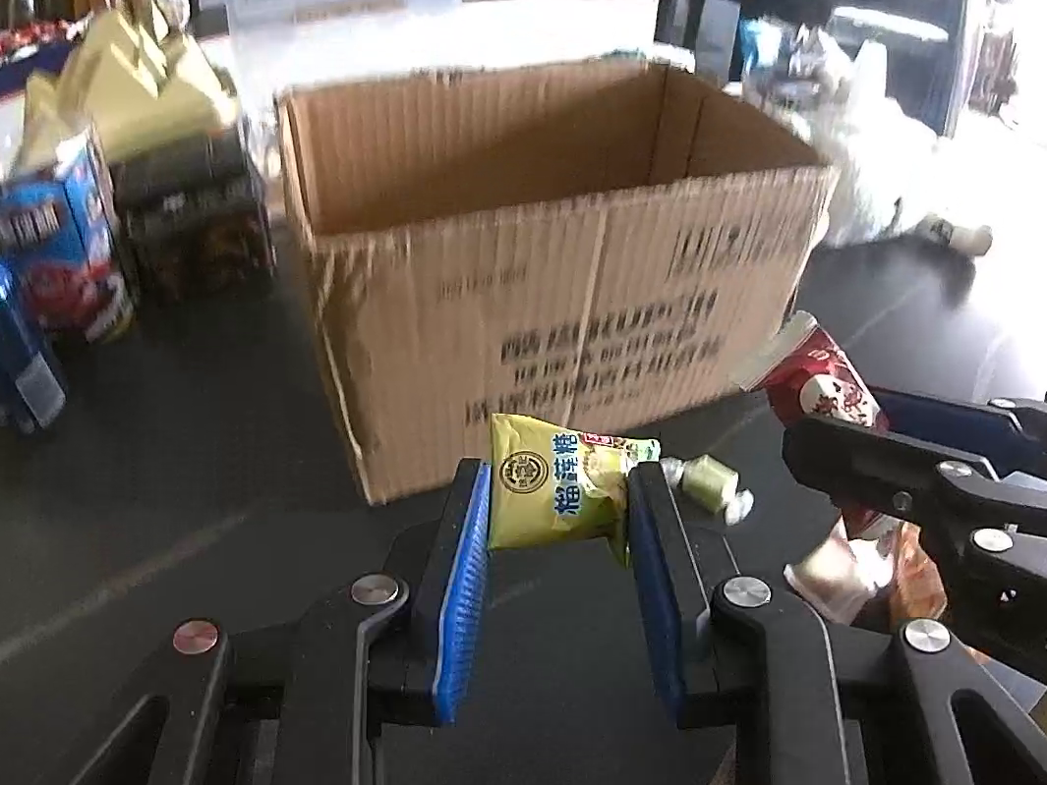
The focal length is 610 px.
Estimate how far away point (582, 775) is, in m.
0.186
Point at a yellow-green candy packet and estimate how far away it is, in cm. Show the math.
Position in the image: (557, 484)
Opposite edges: (564, 540), (575, 431)
Size in the image = sqrt((575 - 564)^2 + (540 - 431)^2) = 110 px
True size: about 2.3 cm
Distance = focal length * true size / size in the image = 610 * 2.3 / 110 = 12.8 cm
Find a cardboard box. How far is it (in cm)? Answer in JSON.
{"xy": [568, 246], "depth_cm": 21.0}
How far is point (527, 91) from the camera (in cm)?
31.8
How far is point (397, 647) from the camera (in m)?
0.071
